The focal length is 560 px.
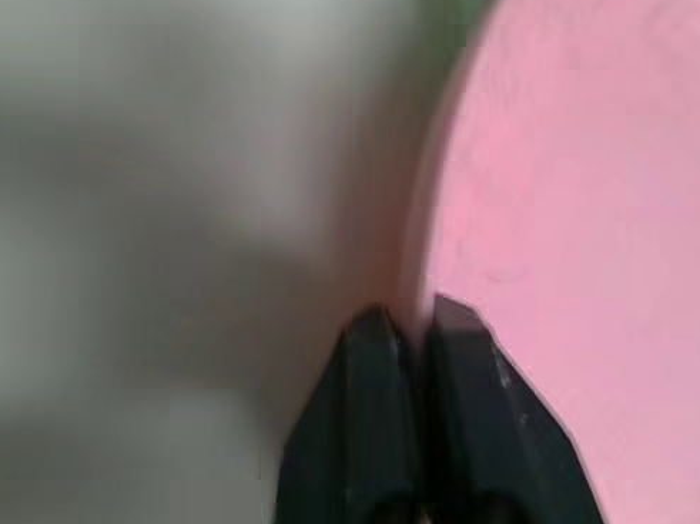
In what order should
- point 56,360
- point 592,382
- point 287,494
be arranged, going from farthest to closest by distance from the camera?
point 592,382, point 56,360, point 287,494

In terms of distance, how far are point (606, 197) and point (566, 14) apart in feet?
0.15

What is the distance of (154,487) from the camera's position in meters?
0.09

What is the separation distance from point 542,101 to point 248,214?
7.1 cm

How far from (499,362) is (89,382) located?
65 millimetres

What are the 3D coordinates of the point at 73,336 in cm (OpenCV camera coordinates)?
(-4.5, 1.2, 9.1)

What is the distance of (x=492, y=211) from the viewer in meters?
0.12

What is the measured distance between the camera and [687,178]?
16.2 centimetres

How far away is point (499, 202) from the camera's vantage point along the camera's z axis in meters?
0.12

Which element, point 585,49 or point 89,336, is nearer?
point 89,336

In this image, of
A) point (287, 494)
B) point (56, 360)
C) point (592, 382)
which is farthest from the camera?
point (592, 382)

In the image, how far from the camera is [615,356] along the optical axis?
13.8 cm

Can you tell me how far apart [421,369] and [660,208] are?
0.11 metres

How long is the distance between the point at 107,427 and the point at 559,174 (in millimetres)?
108

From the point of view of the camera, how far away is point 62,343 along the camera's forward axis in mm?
90

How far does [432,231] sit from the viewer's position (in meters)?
0.09

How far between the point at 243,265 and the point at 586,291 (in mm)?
81

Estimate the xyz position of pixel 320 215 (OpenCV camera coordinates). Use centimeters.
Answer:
(-0.6, -0.9, 11.6)

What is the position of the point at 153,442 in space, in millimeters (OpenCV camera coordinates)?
(-33, 30, 93)

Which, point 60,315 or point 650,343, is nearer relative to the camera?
point 60,315

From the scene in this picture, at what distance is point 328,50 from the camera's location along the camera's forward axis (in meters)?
0.13

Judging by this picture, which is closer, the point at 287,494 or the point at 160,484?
the point at 287,494

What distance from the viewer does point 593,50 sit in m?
0.14
